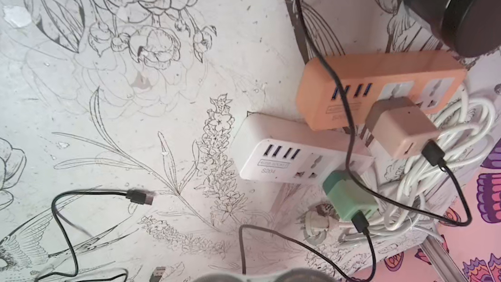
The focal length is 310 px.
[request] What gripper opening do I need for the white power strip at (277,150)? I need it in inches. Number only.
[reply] 2.3
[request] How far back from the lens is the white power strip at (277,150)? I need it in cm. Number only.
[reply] 27.1
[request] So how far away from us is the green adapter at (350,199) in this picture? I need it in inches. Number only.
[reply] 12.1
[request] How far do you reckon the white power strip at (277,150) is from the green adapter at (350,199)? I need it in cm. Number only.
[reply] 9.4
